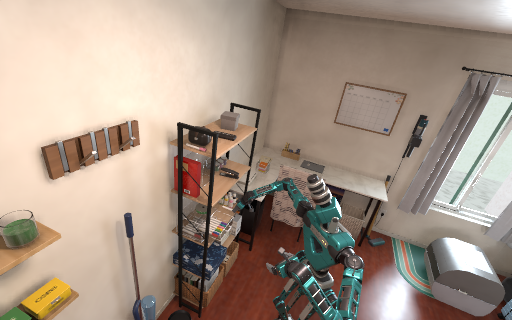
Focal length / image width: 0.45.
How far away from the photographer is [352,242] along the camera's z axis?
1.25m

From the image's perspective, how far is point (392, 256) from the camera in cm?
291.3

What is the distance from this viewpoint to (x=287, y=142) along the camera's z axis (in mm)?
3285

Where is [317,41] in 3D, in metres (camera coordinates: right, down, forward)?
(0.686, -1.323, 2.696)

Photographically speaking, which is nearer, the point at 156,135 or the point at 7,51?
the point at 7,51

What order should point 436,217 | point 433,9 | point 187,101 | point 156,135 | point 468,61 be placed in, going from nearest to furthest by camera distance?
point 156,135 < point 187,101 < point 433,9 < point 468,61 < point 436,217

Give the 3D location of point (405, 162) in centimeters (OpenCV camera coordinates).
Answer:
(174.9, 2.9, 282.6)

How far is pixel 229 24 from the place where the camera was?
169.6 cm

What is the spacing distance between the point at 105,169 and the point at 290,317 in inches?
74.98

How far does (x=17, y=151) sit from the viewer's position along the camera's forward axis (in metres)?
0.76

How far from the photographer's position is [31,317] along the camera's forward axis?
2.859 ft

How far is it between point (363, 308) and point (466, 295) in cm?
101.4

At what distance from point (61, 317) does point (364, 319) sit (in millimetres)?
2265

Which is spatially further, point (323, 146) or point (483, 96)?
point (323, 146)

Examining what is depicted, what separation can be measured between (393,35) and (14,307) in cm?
325.4

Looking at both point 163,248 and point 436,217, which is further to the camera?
point 436,217

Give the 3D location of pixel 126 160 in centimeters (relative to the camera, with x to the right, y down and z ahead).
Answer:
(-63.5, 0.2, 118.5)

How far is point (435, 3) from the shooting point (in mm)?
1478

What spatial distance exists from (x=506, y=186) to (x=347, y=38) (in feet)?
12.22

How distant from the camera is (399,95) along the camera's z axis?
2.59 metres

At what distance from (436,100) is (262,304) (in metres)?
2.65

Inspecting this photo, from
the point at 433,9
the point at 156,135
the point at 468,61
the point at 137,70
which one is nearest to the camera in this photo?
the point at 137,70

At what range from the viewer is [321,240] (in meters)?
1.33
